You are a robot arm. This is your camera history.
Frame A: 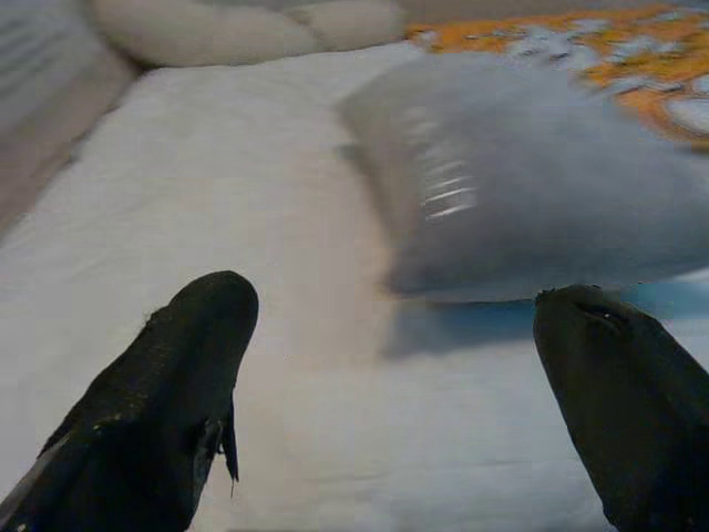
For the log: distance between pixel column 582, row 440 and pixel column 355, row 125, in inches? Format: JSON {"value_in": 19}
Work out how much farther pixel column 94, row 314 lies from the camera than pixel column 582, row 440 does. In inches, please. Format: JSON {"value_in": 12}
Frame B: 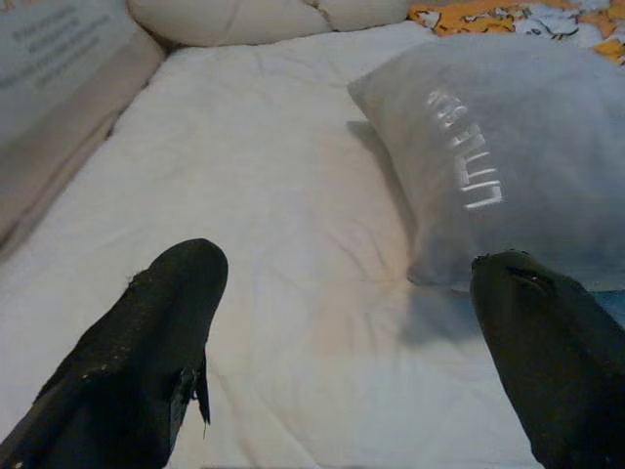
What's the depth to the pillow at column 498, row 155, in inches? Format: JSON {"value_in": 11}
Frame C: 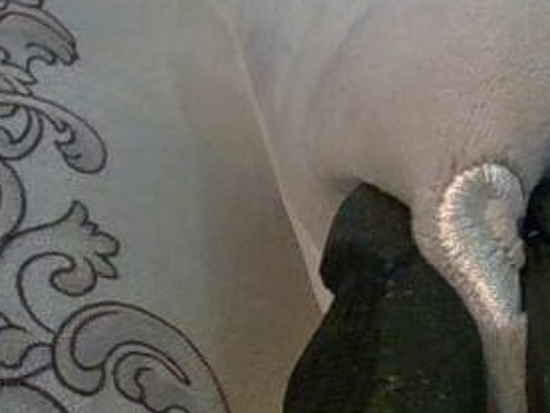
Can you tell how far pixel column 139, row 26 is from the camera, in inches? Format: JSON {"value_in": 12}
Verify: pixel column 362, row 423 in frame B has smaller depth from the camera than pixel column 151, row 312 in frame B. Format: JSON {"value": false}
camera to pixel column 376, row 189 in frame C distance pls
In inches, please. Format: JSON {"value_in": 3}
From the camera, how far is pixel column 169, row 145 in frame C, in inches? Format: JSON {"value_in": 10}
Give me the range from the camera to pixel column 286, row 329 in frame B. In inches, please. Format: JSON {"value_in": 13}
